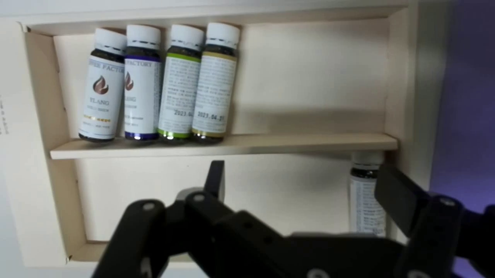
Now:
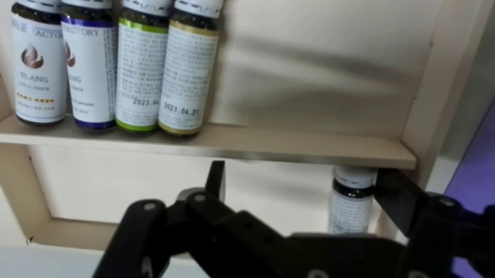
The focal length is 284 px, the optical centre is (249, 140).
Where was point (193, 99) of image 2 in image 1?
[220, 107]
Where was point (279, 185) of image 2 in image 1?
[292, 184]
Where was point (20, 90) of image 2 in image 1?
[87, 112]
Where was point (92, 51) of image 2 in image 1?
[146, 77]
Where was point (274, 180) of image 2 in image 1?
[288, 180]
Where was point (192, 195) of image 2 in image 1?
on the gripper
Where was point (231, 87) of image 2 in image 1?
[246, 102]
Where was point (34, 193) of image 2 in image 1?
[77, 214]
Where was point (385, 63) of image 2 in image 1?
[360, 72]
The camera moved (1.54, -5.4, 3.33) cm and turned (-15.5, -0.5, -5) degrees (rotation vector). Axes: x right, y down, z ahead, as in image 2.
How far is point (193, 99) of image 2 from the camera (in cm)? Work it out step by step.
Match in image 1: (220, 107)
Lens distortion: small
Without the rotation = (220, 107) rotated by (15.5, 0.5, 5) degrees = (227, 22)
Disparity in y = 22 - 99 = -77 px
Pixels from centre = 22 - 140 = -118 px
Depth = (focal length * move down - pixels from centre * move ahead) / disparity = (284 * (-5.4) - (-118) * 3.33) / (-77) = (-1533.6 - (-392.94)) / (-77) = -1140.66 / (-77) = 14.8 cm
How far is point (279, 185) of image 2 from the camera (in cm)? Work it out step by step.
Match in image 1: (292, 184)
Lens distortion: small
Without the rotation = (292, 184) rotated by (15.5, 0.5, 5) degrees = (294, 110)
Disparity in y = 110 - 185 = -75 px
Pixels from centre = 110 - 140 = -30 px
Depth = (focal length * move down - pixels from centre * move ahead) / disparity = (284 * (-5.4) - (-30) * 3.33) / (-75) = (-1533.6 - (-99.9)) / (-75) = -1433.7 / (-75) = 19.1 cm
